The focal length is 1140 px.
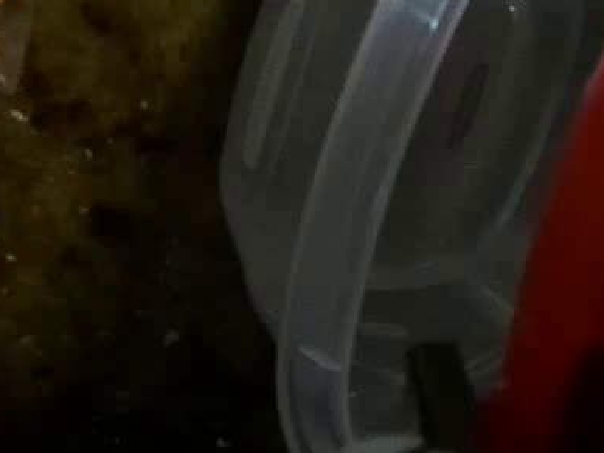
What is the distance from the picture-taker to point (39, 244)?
0.867 ft

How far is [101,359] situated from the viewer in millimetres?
286

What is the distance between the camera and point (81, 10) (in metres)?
0.249

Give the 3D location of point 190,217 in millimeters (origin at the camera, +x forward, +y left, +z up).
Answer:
(285, 28, 2)

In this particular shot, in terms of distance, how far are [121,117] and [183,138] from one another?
0.70 inches

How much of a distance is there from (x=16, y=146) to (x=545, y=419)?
145 millimetres

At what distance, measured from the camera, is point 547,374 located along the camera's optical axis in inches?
5.92

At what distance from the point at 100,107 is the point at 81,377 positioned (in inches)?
2.76

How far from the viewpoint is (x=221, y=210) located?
0.289 meters

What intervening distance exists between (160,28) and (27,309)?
73mm

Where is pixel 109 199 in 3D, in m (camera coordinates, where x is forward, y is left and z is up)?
(0.270, 0.046, 0.006)

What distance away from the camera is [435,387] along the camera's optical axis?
15.0 centimetres

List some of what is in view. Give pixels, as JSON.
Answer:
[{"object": "bowl", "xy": [376, 126]}]

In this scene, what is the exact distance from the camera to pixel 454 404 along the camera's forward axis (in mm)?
145

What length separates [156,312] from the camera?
0.290m
